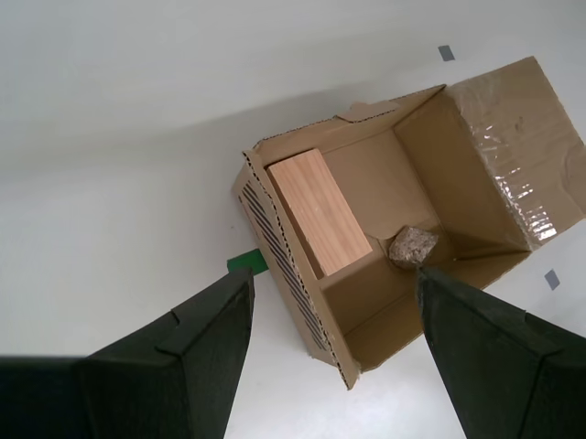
i need the depth for the point at column 525, row 335
In centimeters, please. Return JSON. Answer: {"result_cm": 6}
Could you tell me how far apart the point at column 198, row 323 and the point at column 525, row 335 really are? In centimeters, please. Return JSON. Answer: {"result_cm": 6}
The point at column 210, row 334 is how far from the camera? In centimeters, please. Return JSON. Answer: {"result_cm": 7}
